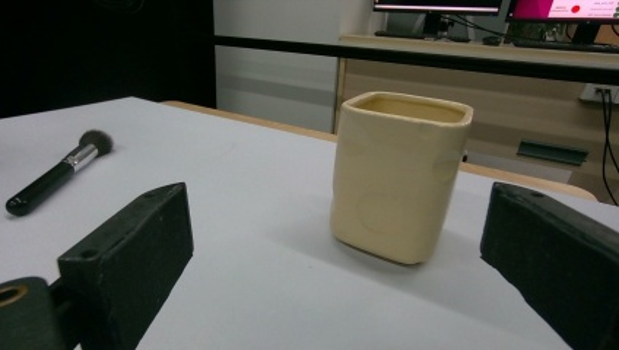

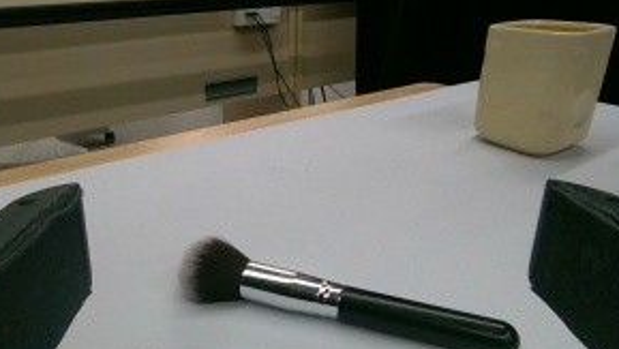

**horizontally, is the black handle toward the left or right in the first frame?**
Left

